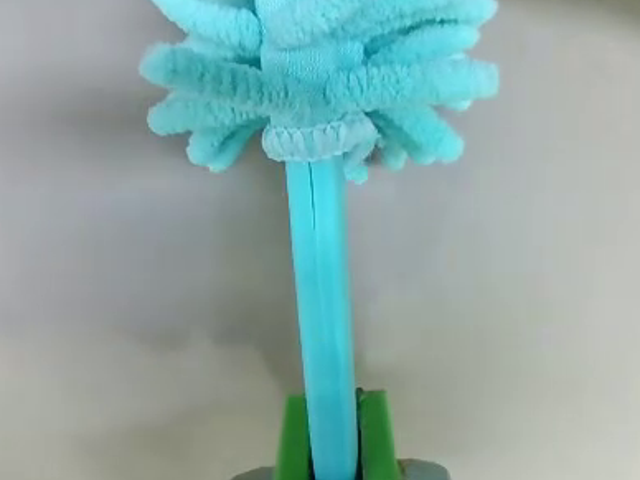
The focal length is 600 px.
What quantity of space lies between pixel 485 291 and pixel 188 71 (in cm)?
11.8

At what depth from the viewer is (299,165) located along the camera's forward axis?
0.114 m

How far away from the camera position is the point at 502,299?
0.602 ft

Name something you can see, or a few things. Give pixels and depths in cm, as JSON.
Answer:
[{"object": "teal duster", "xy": [320, 15], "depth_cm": 10.1}]

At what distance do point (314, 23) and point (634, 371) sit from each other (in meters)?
0.175

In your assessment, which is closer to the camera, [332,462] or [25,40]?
[332,462]

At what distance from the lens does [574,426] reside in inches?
7.74

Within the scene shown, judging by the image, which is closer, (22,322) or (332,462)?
(332,462)

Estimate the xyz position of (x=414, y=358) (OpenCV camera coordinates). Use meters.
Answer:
(0.029, 0.036, 0.181)

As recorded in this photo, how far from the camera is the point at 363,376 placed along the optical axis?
17.9 cm

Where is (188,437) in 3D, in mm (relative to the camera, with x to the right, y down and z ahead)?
(-39, 60, 172)

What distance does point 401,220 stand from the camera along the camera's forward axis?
17.4cm

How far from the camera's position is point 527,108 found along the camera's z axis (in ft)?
0.579

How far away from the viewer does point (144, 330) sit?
0.541 ft

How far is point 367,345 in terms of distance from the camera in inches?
6.98

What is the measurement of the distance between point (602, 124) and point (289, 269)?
11.4 centimetres

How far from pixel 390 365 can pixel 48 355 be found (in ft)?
0.336

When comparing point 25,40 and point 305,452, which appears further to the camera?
point 25,40
